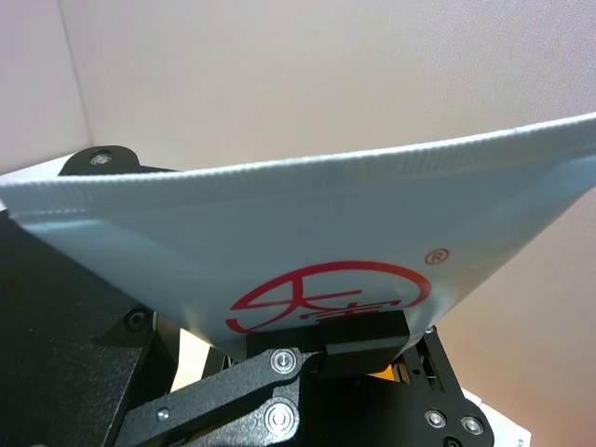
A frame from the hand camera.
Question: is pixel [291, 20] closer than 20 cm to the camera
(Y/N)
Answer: N.

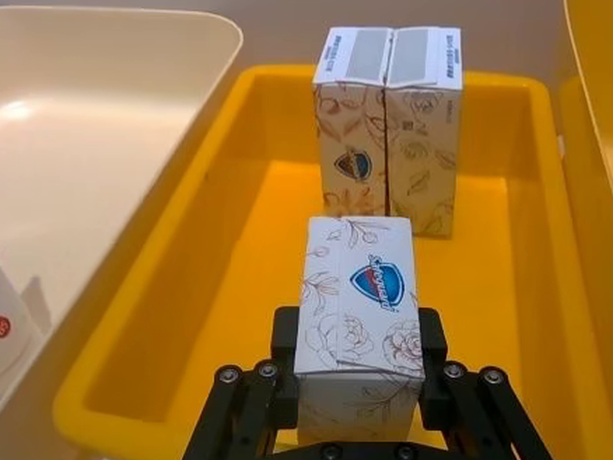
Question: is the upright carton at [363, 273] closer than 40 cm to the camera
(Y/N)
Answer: Y.

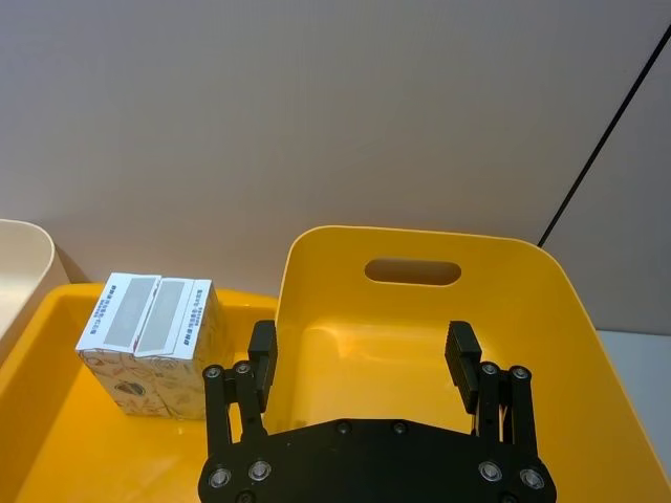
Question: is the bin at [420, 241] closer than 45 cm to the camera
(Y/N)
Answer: Y.

